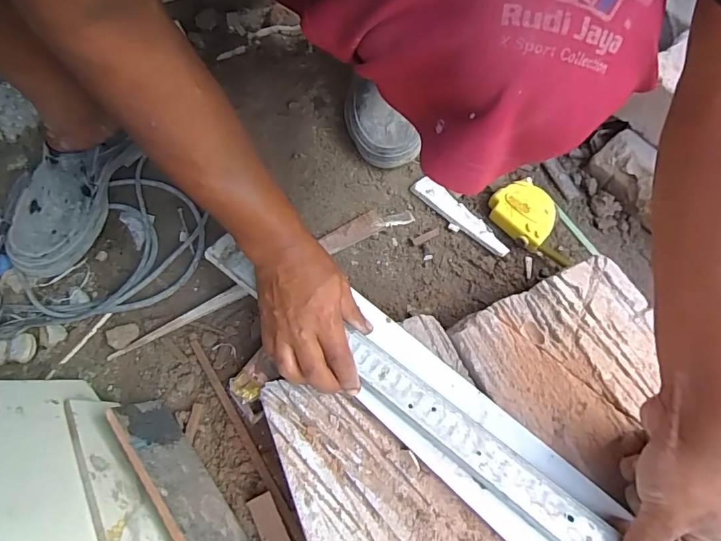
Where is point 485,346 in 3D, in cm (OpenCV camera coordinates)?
(11.9, 7.5, 47.4)

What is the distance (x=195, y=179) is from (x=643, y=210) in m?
0.55

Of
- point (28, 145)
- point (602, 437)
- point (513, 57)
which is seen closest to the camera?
point (513, 57)

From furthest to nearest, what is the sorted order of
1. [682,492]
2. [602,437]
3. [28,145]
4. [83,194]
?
[28,145] → [83,194] → [602,437] → [682,492]

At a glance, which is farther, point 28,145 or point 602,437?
point 28,145

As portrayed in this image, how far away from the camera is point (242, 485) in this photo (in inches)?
17.65

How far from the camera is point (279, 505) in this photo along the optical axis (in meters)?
0.44

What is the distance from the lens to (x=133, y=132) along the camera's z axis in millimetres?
314

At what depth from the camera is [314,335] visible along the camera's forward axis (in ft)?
1.29

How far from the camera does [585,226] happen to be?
2.065 ft

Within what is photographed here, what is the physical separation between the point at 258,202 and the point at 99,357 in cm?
29.6

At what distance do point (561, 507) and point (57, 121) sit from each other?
0.60 meters

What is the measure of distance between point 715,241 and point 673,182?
4.7 cm

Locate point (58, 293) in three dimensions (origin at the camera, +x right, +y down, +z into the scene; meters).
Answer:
(-0.372, 0.029, 0.503)

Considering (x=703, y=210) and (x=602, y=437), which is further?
(x=602, y=437)

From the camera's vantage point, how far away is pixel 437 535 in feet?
1.29

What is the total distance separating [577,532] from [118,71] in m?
0.47

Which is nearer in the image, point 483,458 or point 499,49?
point 499,49

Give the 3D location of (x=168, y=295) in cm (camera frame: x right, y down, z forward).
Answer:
(-24.1, 3.1, 53.0)

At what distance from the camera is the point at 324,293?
1.309 ft

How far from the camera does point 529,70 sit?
0.719 feet

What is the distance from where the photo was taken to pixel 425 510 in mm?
403

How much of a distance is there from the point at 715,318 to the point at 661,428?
0.10m
